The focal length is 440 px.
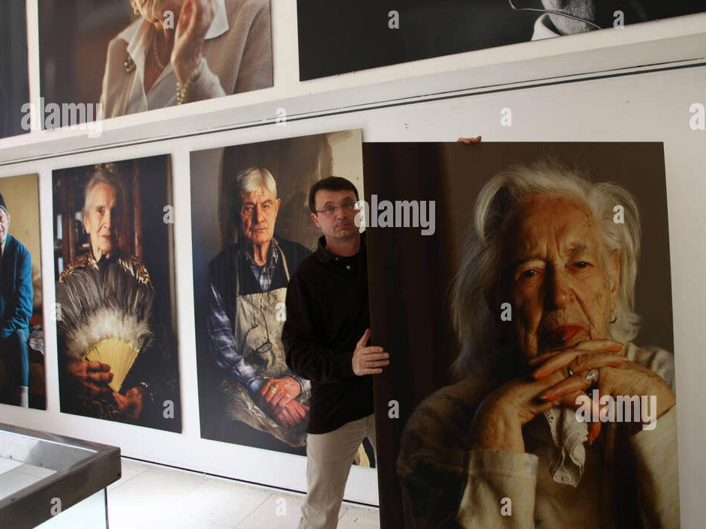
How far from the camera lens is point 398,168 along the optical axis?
5.40ft

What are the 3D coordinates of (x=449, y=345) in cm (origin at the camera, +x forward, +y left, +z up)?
(167, -38, -31)

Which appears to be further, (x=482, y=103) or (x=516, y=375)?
(x=482, y=103)

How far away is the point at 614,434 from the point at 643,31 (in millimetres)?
1626

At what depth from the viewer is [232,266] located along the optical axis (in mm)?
3058

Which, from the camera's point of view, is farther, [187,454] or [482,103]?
[187,454]

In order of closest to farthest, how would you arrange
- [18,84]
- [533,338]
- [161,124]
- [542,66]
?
[533,338] → [542,66] → [161,124] → [18,84]

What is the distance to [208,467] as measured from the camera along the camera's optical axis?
3.29m

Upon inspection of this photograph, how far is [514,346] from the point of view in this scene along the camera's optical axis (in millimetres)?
1643

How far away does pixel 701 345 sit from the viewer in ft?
6.12

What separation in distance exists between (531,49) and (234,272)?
87.8 inches

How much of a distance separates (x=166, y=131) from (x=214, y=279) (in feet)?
3.58

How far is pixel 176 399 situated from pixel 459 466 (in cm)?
241

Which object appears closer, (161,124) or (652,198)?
(652,198)

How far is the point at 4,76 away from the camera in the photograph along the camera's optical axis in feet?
11.9

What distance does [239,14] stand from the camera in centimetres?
258

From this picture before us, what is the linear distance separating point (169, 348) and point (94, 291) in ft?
2.93

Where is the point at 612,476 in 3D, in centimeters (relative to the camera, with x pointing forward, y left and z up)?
(161, -100, -81)

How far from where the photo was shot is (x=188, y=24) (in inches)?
111

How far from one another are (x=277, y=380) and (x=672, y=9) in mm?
2809

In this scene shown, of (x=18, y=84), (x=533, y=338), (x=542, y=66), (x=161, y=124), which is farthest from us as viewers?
(x=18, y=84)

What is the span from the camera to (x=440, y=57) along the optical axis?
2035 millimetres

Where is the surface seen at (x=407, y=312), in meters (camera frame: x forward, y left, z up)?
(1.68, -0.22, -0.18)
